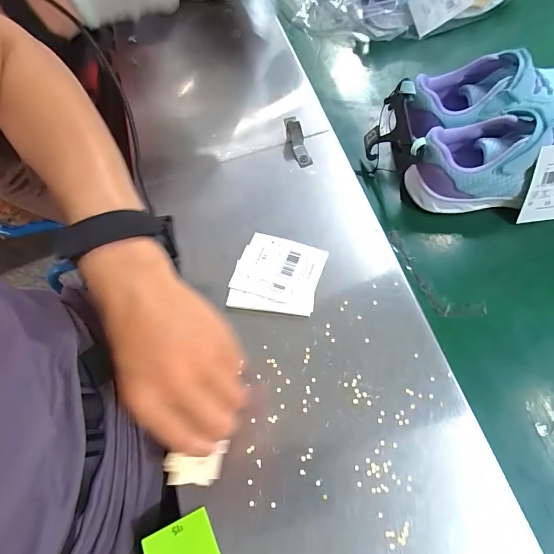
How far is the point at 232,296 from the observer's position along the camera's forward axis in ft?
1.152

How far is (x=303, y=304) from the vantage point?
34.2 cm

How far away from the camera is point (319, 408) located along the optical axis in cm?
30.6

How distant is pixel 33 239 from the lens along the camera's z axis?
0.697m

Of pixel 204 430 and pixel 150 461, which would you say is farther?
pixel 150 461

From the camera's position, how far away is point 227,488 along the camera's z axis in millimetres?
287

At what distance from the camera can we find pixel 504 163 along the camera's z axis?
343mm

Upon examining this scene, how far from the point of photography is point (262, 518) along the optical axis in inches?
10.92

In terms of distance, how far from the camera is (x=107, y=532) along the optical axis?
27.5 centimetres

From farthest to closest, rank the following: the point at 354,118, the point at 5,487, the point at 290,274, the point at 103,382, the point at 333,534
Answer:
the point at 354,118 → the point at 290,274 → the point at 103,382 → the point at 333,534 → the point at 5,487

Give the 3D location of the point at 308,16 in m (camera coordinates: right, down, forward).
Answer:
(0.046, -0.383, 0.549)

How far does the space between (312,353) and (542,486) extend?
20.2 cm

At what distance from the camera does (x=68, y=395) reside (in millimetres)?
255

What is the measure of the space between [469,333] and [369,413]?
0.126 m

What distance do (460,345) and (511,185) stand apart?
163mm

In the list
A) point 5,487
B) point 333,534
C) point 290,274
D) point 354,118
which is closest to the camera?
point 5,487

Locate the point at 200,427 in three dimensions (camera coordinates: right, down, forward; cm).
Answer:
(-4.6, 9.2, 22.8)

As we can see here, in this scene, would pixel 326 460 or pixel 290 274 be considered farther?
pixel 290 274

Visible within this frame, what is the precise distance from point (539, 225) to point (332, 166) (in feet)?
0.719

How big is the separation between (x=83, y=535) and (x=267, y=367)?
6.99 inches

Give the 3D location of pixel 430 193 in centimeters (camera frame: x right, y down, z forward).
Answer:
(15.7, -8.5, 38.3)

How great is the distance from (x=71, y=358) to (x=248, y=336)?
0.140 metres
